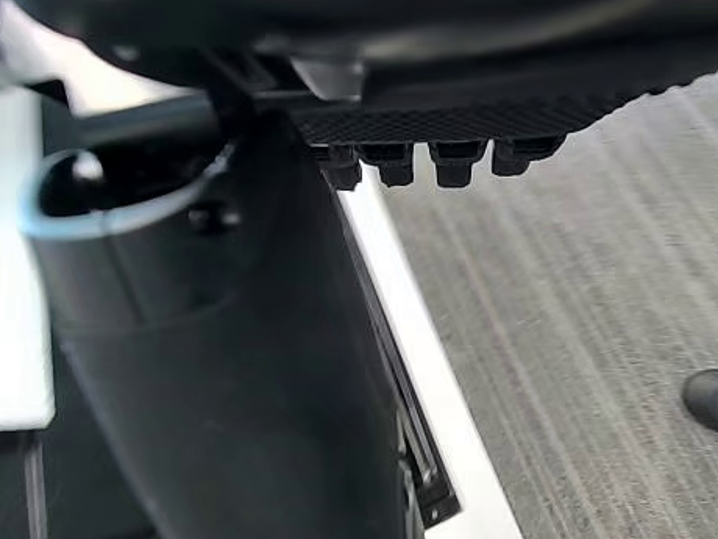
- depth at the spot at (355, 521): 0.067 meters
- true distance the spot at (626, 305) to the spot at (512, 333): 0.162 meters
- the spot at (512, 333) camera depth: 0.670 meters
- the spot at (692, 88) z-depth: 0.578 meters
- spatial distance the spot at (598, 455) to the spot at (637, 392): 0.095 meters
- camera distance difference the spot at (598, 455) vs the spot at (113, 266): 0.515 meters
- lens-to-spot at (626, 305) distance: 0.580 meters
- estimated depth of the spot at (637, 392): 0.549 meters
